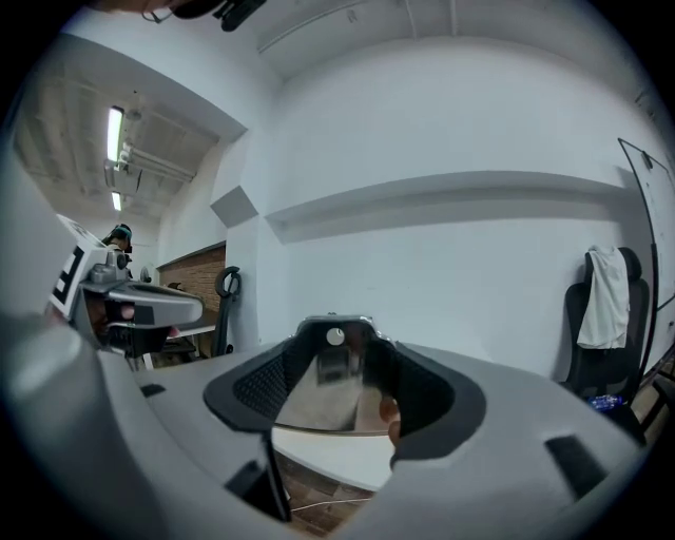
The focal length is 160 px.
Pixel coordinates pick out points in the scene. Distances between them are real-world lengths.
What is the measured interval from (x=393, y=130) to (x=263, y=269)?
100.0 centimetres

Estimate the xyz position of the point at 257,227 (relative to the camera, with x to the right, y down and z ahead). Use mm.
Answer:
(-479, -231, 871)

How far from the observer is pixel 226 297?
2.180 ft

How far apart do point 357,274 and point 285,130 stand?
112.9 centimetres

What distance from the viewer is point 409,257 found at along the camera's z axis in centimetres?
69.3

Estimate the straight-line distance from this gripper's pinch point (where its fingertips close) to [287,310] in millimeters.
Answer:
944

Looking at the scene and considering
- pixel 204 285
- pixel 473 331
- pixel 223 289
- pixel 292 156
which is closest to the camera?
pixel 473 331

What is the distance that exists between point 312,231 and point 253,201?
0.395 metres

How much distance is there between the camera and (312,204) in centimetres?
78.4

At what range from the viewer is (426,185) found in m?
0.597

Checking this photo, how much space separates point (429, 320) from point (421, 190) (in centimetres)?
58.8

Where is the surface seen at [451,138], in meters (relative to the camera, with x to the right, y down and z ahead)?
(0.477, -0.538, 0.477)

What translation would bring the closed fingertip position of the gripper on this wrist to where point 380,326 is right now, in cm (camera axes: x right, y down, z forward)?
(20.6, 23.5, 61.5)

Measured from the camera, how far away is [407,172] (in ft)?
1.833

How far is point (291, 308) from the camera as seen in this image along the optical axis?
0.952 metres

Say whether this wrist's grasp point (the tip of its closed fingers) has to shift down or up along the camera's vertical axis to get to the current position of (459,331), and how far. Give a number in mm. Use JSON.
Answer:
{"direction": "down", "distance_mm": 234}

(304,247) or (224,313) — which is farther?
(304,247)

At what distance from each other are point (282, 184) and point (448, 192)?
35.14 inches

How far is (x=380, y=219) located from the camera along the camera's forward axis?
0.764 m

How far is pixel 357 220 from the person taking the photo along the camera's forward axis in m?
0.815

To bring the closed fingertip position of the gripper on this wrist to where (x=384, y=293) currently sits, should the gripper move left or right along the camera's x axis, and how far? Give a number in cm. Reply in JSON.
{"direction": "right", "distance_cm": 22.2}

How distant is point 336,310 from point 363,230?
17.32 inches

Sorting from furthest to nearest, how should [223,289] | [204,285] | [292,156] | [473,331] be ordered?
[204,285] → [292,156] → [223,289] → [473,331]

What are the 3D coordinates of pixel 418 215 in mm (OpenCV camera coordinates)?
(374, -238, 687)

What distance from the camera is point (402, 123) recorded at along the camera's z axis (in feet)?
1.866

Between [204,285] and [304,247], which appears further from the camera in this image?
[204,285]

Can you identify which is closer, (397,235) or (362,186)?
(362,186)
